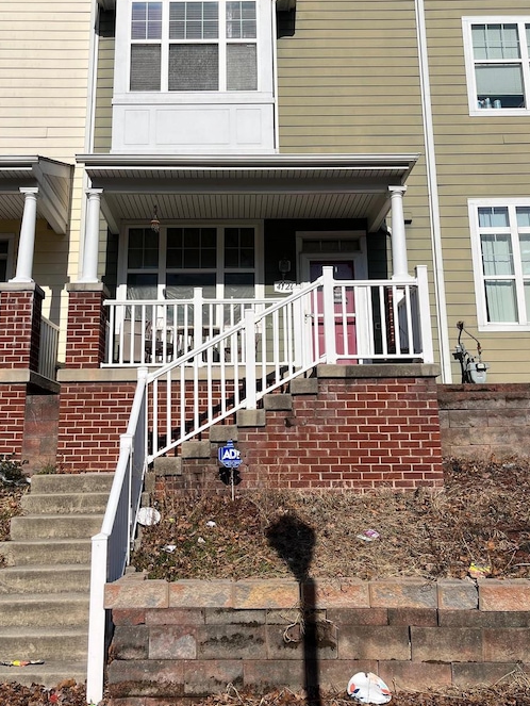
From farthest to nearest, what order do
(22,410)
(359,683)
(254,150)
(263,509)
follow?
(254,150) → (22,410) → (263,509) → (359,683)

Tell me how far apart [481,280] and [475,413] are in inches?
132

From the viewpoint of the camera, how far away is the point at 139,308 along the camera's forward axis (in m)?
9.63

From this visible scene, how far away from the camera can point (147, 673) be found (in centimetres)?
434

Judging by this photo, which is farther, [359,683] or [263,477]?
[263,477]

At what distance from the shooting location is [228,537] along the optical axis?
5393 mm

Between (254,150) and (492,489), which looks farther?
(254,150)

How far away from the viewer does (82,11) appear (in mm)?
10913

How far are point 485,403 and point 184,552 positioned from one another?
392 centimetres

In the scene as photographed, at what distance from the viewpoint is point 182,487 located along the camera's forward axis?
6.21m

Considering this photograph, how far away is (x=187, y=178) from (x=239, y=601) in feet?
20.0

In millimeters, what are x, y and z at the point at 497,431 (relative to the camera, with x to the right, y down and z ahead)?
(2463, 828, 7514)

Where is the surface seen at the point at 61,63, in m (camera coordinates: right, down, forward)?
(-3.26, -4.62, 10.72)

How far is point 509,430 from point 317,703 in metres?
4.15

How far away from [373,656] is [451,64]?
9460 millimetres

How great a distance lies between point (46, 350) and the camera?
910 cm

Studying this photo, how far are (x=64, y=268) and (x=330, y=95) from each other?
495 cm

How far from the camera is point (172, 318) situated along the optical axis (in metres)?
9.69

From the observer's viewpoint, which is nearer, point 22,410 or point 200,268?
point 22,410

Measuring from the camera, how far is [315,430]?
6498 mm

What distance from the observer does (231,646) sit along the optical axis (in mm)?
4382

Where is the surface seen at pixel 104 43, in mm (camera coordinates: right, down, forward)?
(-2602, -5035, 10912)

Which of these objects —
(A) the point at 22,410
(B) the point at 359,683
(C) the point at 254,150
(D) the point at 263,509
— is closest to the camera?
(B) the point at 359,683
